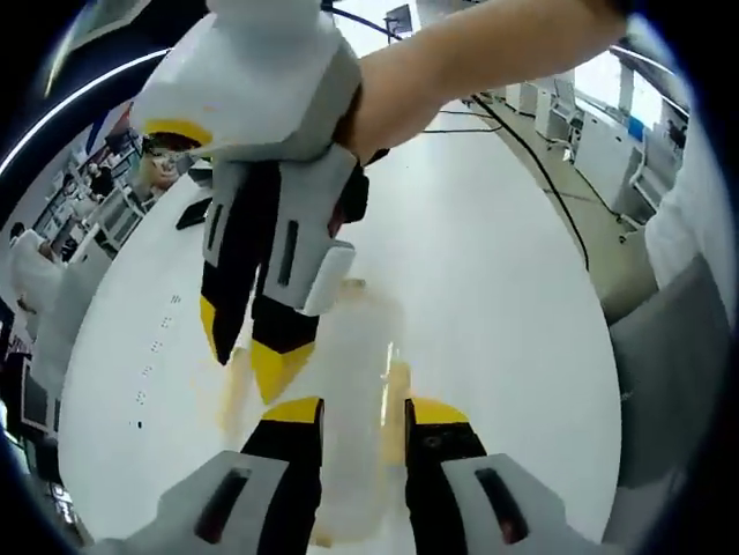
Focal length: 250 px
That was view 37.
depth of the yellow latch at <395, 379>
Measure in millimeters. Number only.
201
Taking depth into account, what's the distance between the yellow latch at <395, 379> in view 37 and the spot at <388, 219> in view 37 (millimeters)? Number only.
211
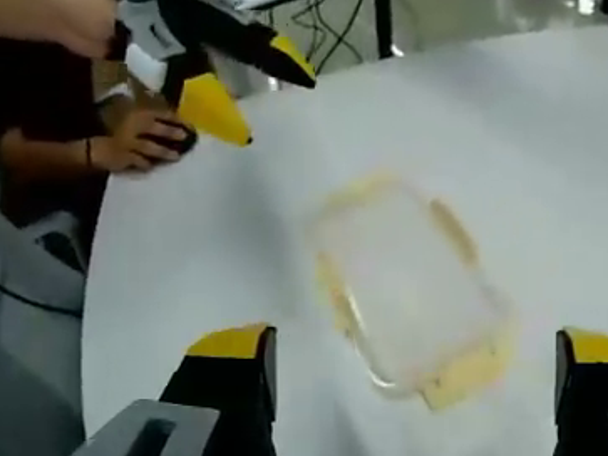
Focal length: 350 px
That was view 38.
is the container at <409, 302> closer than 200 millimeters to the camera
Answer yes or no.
No.
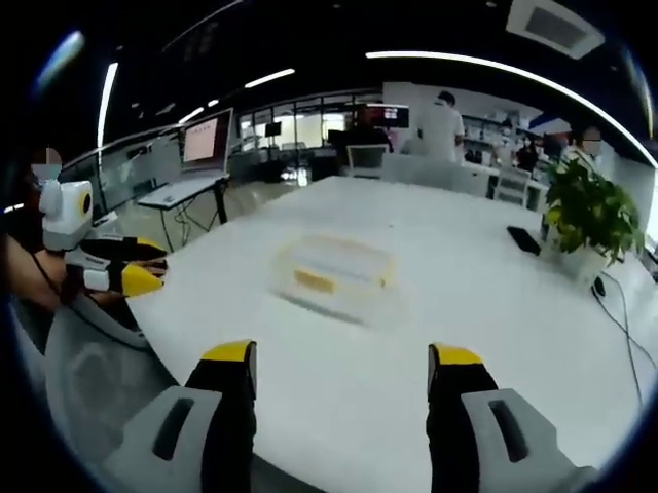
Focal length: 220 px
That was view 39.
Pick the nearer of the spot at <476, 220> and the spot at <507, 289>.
spot at <507, 289>
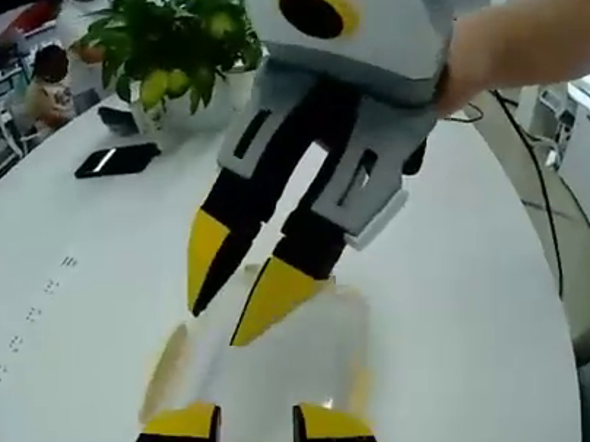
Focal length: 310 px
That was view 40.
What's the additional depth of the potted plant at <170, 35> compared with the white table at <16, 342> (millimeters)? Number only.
174
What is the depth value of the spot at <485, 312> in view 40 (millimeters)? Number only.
250
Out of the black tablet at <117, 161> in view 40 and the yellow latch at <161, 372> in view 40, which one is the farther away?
black tablet
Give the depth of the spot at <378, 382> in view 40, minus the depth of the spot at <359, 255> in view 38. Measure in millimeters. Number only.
-74
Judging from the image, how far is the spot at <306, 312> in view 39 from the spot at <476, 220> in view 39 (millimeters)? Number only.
658
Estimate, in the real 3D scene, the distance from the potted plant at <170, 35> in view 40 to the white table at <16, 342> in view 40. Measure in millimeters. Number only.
477
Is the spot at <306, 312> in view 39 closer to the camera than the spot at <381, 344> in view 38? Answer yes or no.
No.
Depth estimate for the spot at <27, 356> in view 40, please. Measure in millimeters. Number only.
208
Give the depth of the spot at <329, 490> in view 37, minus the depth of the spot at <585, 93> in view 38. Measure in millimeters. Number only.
-203
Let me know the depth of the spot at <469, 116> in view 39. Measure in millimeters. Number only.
3904
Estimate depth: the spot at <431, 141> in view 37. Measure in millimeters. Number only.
470
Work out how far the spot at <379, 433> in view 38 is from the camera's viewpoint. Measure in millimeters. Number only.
192
